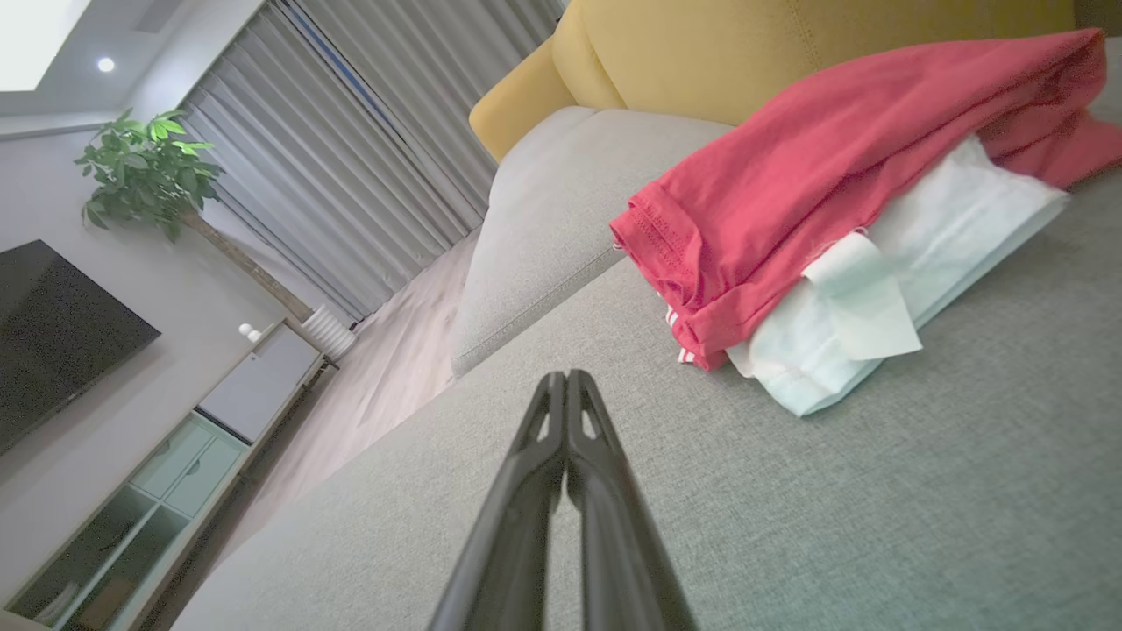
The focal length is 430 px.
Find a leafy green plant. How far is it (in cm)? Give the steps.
Pixel: (145, 172)
Edge pixels: (97, 225), (183, 140)
Span in the image = sqrt((183 - 97)^2 + (225 - 140)^2) = 121 px
True span: about 72.2 cm
Distance from the camera = focal length * true span / span in the image = 430 * 72.2 / 121 = 256.6 cm
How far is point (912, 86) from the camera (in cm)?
19.9
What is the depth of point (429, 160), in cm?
339.7
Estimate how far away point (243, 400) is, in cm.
225.9
